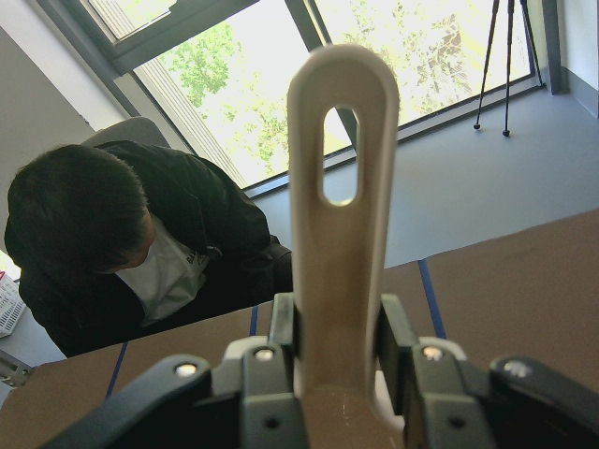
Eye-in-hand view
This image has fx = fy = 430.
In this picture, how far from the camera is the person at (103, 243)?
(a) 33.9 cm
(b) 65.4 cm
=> b
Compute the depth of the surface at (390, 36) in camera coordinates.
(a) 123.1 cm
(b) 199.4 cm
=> b
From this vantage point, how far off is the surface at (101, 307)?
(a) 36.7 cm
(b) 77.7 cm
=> b
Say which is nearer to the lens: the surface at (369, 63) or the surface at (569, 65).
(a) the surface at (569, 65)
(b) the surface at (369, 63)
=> b
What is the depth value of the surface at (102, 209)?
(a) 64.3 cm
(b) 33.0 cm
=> a
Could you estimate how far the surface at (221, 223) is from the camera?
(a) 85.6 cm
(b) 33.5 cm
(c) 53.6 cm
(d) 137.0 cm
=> a
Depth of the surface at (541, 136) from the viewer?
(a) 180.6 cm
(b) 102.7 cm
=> a
